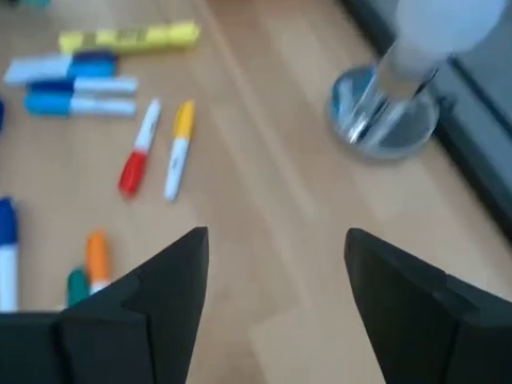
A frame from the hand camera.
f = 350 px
Sweeping a ruler's edge bottom-to-top across the picture, which object does it meet first, the yellow marker at (142, 38) or the orange marker at (96, 243)?
(a) the yellow marker
(b) the orange marker
(b)
Which half of the picture would contain the yellow marker at (142, 38), right or left, after a flip that keeps the top and bottom edges where they are?
(a) right
(b) left
(a)
